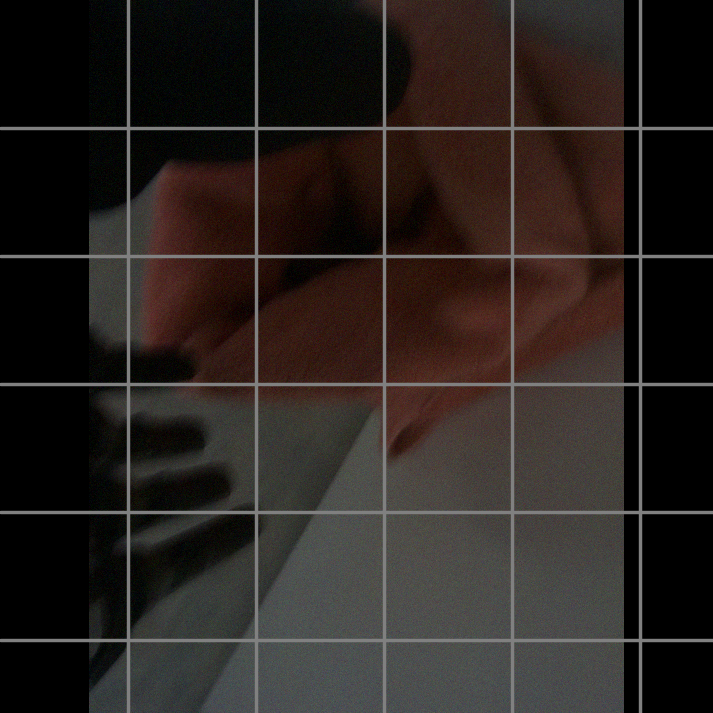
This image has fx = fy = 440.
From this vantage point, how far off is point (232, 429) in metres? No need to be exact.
That's 0.44 m.

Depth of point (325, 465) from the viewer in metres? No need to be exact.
It's about 0.46 m away.

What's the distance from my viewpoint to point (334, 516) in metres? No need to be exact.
0.39 m.

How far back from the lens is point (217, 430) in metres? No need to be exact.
Somewhere near 0.44 m.

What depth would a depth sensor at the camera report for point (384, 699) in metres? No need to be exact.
Roughly 0.21 m from the viewpoint.

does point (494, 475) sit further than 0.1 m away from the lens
yes

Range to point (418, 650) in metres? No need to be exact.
Maybe 0.21 m.

